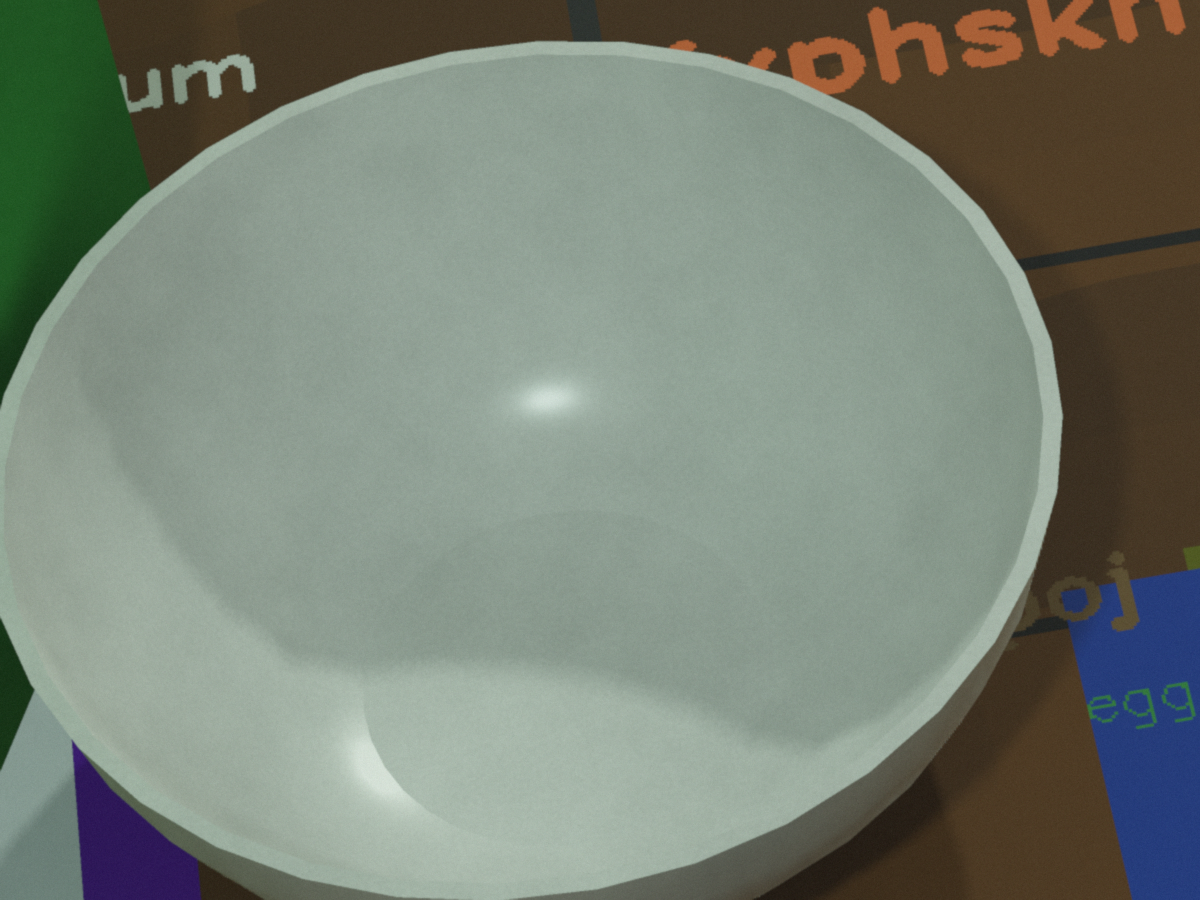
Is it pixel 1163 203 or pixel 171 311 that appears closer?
pixel 171 311

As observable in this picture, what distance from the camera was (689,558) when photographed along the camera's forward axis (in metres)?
0.85

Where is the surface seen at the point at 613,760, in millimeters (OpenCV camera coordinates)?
(2, 52, 824)

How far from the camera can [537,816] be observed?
0.82m

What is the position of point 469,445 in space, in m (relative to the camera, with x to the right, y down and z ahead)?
(-0.023, -0.001, 0.862)

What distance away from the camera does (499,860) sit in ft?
2.67

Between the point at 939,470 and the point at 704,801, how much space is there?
6.8 cm

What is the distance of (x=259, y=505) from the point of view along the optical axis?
848 mm

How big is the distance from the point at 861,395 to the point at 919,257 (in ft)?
0.10

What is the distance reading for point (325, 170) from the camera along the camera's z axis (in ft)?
2.77

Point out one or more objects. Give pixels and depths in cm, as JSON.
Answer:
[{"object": "bowl", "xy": [529, 482], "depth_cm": 86.0}]

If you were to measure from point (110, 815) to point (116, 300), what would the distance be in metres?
0.09

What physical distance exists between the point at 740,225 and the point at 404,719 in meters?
0.10

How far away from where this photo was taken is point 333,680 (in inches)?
33.05

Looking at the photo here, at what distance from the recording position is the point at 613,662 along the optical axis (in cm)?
83.7

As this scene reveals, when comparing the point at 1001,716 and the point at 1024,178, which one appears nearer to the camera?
the point at 1001,716

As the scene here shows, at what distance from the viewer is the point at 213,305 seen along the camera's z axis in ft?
2.76
